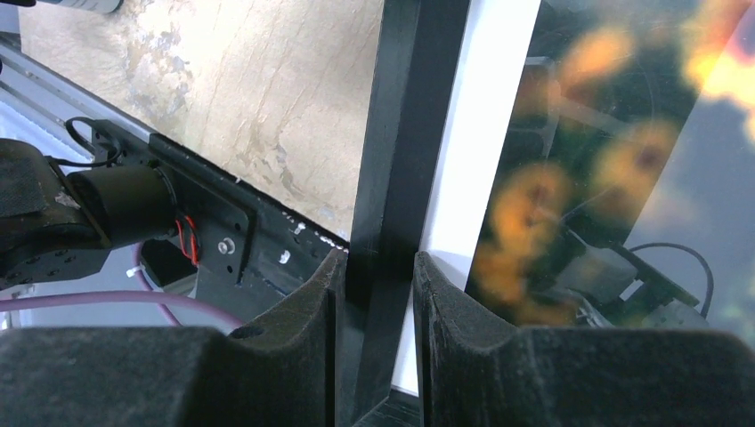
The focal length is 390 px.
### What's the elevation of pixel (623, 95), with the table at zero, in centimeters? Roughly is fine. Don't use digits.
Four centimetres.

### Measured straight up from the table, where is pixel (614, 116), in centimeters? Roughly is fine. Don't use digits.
Four centimetres.

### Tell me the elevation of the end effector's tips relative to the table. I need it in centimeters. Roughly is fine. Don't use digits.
Nine centimetres.

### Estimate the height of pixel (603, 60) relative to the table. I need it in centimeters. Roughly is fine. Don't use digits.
Five centimetres.

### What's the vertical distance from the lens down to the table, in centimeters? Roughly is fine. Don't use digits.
Twenty-one centimetres.

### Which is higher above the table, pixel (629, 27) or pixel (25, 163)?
Pixel (25, 163).

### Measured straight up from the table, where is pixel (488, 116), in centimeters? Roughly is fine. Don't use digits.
Seven centimetres.

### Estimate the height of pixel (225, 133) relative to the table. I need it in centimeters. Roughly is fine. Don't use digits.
Zero centimetres.

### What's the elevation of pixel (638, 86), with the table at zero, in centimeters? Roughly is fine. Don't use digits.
Four centimetres.

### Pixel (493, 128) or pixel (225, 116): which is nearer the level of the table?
Pixel (225, 116).

